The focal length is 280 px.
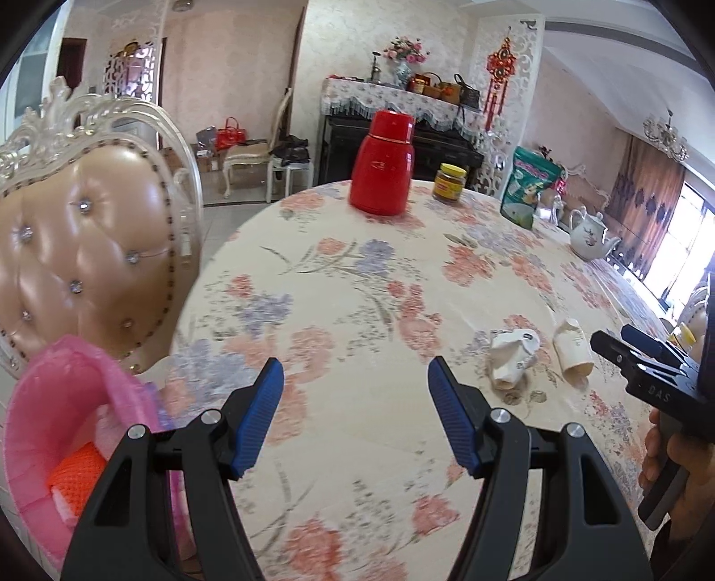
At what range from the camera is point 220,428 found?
0.07m

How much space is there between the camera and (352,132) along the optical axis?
1.94 m

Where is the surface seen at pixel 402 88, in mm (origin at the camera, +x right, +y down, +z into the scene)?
(428, -1877, 1983)

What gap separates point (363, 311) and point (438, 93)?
2.65 m

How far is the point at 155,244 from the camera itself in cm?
37.7

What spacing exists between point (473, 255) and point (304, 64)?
8.128ft

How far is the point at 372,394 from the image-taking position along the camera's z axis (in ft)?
0.86

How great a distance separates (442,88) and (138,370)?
2.96m

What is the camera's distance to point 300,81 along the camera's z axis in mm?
1917

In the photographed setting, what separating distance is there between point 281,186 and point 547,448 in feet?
8.83

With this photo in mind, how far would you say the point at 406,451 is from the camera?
0.22 m

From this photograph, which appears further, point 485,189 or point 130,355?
point 485,189

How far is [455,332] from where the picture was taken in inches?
13.75

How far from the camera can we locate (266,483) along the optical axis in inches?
6.93

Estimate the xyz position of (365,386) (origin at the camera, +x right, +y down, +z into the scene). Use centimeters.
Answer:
(0.9, 9.3, 26.9)

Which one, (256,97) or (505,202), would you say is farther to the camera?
(256,97)

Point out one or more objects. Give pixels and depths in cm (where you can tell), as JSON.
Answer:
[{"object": "yellow-lidded jar", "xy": [449, 183], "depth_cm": 73.0}, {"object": "white teapot", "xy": [590, 235]}, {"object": "padded chair", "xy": [85, 250]}, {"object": "green pouch", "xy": [530, 188], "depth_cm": 68.9}, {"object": "crumpled cup", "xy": [514, 355], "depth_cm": 27.6}, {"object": "flattened cup", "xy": [572, 349], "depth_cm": 30.8}]

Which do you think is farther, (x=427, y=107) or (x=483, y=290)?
(x=427, y=107)
